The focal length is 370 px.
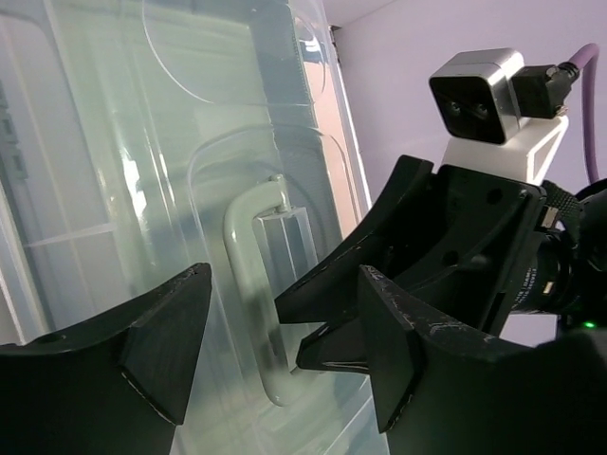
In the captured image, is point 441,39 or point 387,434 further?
point 441,39

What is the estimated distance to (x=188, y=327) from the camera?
0.120m

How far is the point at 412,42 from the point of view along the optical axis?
63.9cm

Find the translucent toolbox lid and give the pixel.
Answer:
[142, 142]

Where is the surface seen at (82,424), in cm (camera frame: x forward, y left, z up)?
(6.6, 3.8, -3.5)

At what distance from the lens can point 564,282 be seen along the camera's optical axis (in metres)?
0.211

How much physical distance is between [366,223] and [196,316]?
0.113 meters

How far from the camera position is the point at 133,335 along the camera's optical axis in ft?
0.268

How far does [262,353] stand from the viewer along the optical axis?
0.591 ft

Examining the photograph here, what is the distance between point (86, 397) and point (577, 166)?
2.259ft

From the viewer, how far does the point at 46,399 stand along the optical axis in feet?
0.184

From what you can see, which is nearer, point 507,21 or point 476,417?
point 476,417

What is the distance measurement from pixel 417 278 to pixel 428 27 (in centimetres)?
60.5

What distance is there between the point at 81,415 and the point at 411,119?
2.316 ft

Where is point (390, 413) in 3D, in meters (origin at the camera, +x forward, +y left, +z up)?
(0.096, -0.024, -0.047)

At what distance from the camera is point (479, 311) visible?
0.543 ft

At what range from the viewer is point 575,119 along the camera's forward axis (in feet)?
1.780

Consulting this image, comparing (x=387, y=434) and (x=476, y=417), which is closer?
(x=476, y=417)
